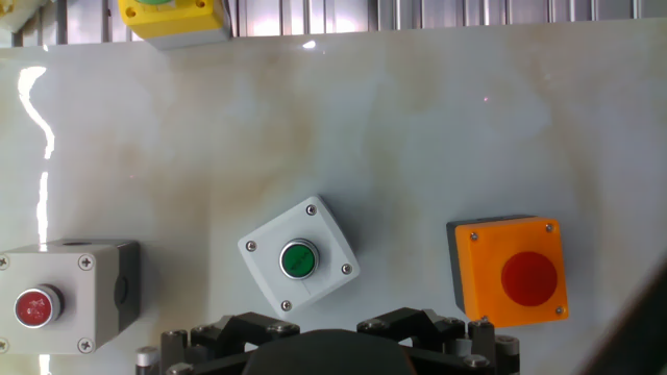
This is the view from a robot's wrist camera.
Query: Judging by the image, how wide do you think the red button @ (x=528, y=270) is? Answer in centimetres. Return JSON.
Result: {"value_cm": 3.9}
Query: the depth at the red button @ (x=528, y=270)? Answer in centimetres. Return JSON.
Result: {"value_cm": 34.1}
